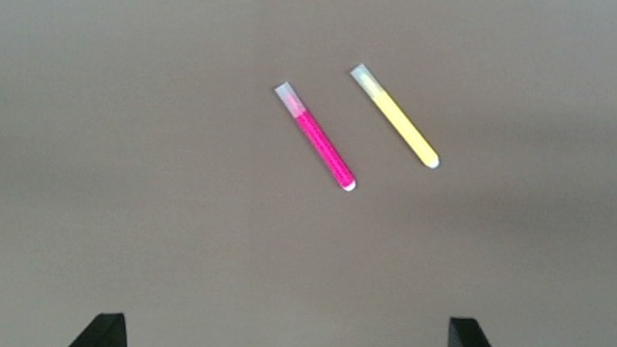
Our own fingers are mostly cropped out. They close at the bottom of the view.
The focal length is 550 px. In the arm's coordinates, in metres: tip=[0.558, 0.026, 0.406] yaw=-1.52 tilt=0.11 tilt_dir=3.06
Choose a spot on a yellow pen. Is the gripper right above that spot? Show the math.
Yellow pen: at (363, 76)
Spot straight below the gripper: (319, 101)
Gap right in the image ≈ 0.045 m
Gap up in the image ≈ 0.025 m
Image right, in the arm's axes = (cos(yaw), sin(yaw)) = (cos(-1.52), sin(-1.52)) = (0.051, -0.999)
Image up, in the arm's axes = (-sin(yaw), cos(yaw)) = (0.999, 0.051)
Move = gap right × image right + gap up × image up = 0.045 × (0.051, -0.999) + 0.025 × (0.999, 0.051) = (0.027, -0.044) m
New position = tip + move = (0.558, 0.026) + (0.027, -0.044) = (0.585, -0.018) m
Distance to move = √(0.027² + (-0.044)²) = 0.052 m
Lined up (within 0.02 m)? 0.052 ≥ 0.02, so no
